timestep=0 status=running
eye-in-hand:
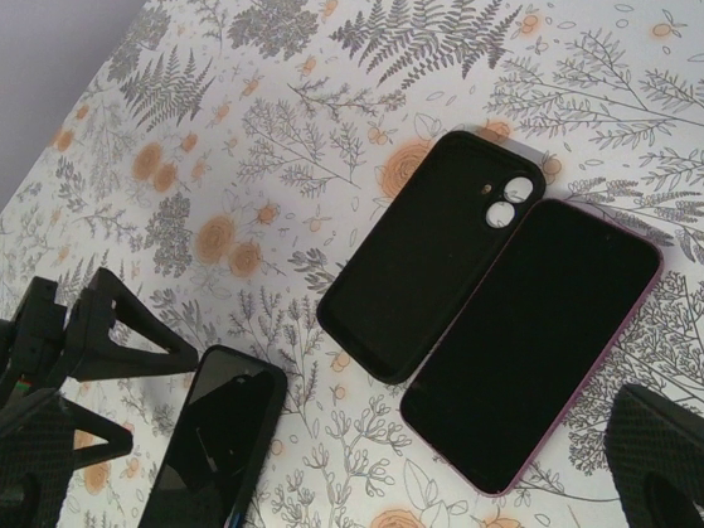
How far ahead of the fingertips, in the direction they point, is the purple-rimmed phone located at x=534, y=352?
~14.8 cm
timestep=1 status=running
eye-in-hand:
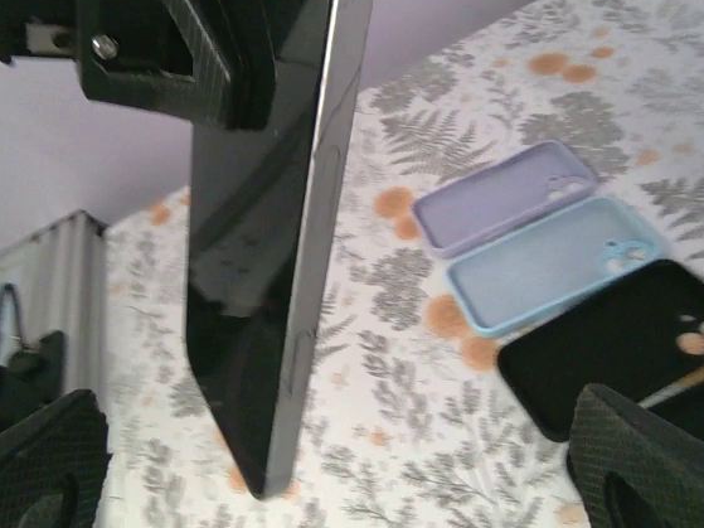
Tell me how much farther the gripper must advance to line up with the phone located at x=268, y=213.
~3.4 cm
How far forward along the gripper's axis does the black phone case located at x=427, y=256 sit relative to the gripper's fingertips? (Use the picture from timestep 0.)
~21.5 cm
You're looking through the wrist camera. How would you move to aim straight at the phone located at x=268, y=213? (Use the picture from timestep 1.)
Left: 1.7 cm / up: 2.5 cm
